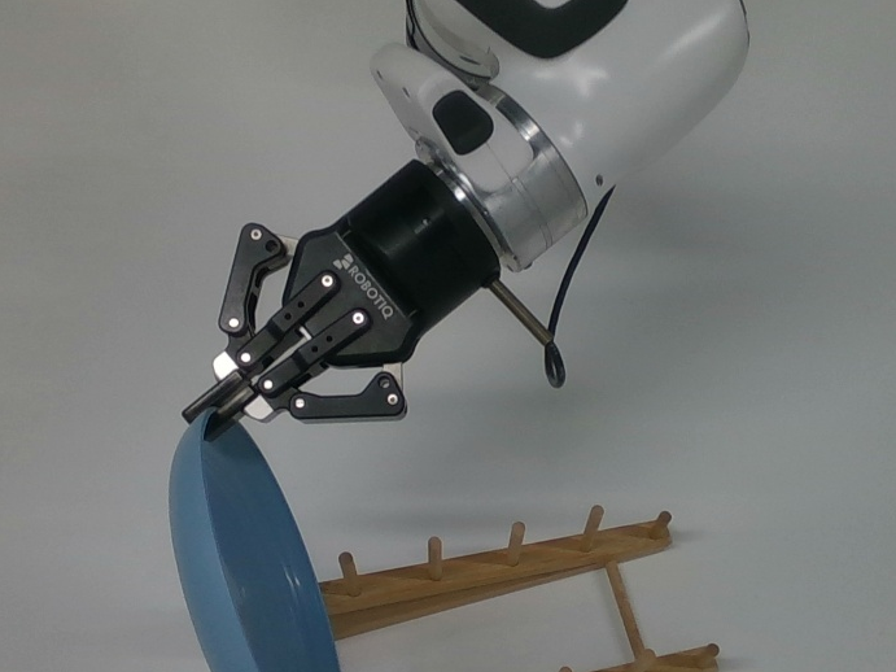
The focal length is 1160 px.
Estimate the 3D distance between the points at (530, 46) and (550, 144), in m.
0.051
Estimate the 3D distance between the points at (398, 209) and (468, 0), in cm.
11.0
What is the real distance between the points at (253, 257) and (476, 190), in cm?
12.0
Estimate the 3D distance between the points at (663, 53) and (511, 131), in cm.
8.9
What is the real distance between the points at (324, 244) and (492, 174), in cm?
9.6
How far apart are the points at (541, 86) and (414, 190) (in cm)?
8.2
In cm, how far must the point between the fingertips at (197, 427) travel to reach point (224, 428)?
1.7
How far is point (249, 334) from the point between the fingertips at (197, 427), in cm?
5.5
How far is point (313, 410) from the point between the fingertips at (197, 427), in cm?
6.2
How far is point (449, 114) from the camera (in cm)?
54.3
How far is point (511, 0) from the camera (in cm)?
56.6
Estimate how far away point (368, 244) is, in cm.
57.3
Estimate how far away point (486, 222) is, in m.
0.586
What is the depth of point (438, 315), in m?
0.597
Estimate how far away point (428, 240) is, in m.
0.571
